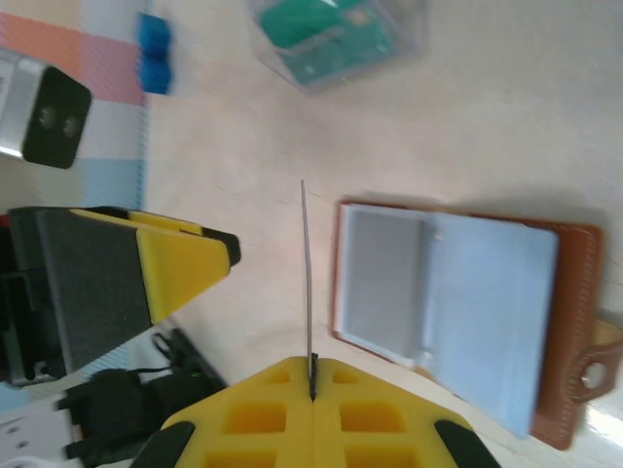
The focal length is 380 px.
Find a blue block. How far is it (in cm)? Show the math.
Pixel: (154, 31)
Endpoints: (138, 35), (171, 38)
Span in pixels = √((171 - 138)² + (38 - 35)²) = 33 px
Actual span ≈ 3.8 cm
Distance = focal length × actual span / span in pixels = 380 × 3.8 / 33 = 43.8 cm
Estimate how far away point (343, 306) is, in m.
0.27
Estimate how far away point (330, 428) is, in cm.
6.0
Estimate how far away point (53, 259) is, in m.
0.13
